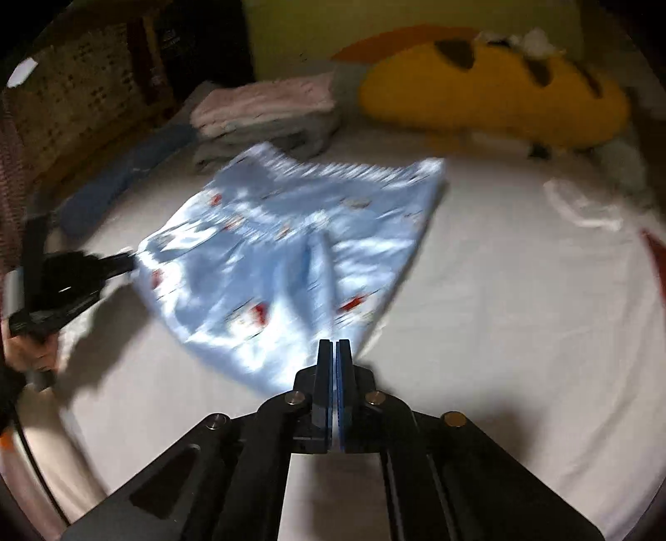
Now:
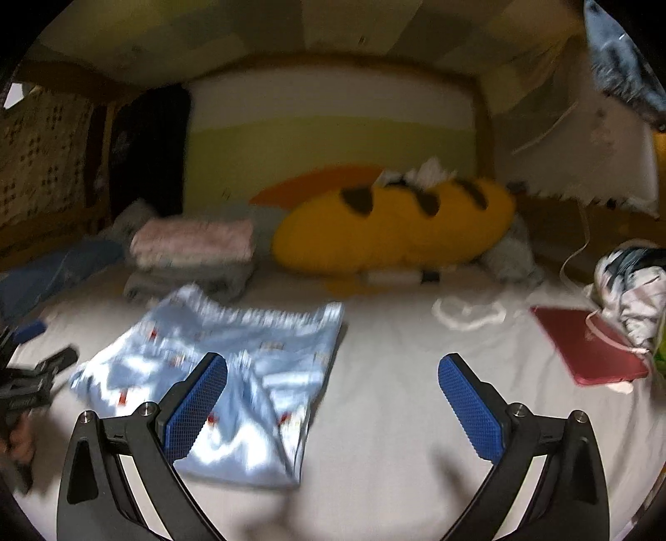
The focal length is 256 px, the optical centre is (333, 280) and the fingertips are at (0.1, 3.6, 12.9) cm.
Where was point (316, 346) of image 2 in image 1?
[409, 208]
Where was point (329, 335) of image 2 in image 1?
[425, 193]
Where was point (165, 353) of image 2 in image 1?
[224, 217]
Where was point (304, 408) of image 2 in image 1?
[384, 288]
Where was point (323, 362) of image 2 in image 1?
[415, 225]
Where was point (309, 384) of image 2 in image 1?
[395, 255]
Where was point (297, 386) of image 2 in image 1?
[380, 257]
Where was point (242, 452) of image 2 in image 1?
[282, 350]
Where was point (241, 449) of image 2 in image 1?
[281, 347]
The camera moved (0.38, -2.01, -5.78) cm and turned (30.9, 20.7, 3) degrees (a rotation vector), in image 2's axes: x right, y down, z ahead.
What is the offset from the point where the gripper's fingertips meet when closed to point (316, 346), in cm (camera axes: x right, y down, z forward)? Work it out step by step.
Same point in image 1: (409, 208)
Lens distortion: small
Without the rotation = (409, 208) rotated by (-30.9, -20.7, -3) degrees = (312, 350)
Shift in x = 312 - 316 = -4 px, too small to triangulate
Depth by eye ≈ 28.8 cm
Right of the camera ≈ -1.9 cm
Down from the camera ≈ 7.6 cm
From the fingertips = (right, down, depth) - fingertips = (-1.9, 7.6, 28.8) - (0.1, 3.6, 12.9) = (-2.0, 4.0, 15.9) cm
If I closed now, would that point be between the fingertips? no
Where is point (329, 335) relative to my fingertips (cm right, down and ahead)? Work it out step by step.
Same point in image 1: (425, 193)
Lens distortion: small
Without the rotation = (425, 193) rotated by (-30.9, -20.7, -3) degrees = (325, 335)
Shift in x = 325 - 329 = -4 px, too small to triangulate
Depth by eye ≈ 31.1 cm
Right of the camera = (x - centre x) × depth / focal length = (329 - 333) × 31.1 / 256 = -0.5 cm
Down from the camera = (y - centre y) × depth / focal length = (335 - 280) × 31.1 / 256 = 6.7 cm
From the fingertips = (right, down, depth) - fingertips = (-0.5, 6.7, 31.1) - (0.1, 3.6, 12.9) = (-0.6, 3.1, 18.2) cm
If I closed now, would that point be between the fingertips? no
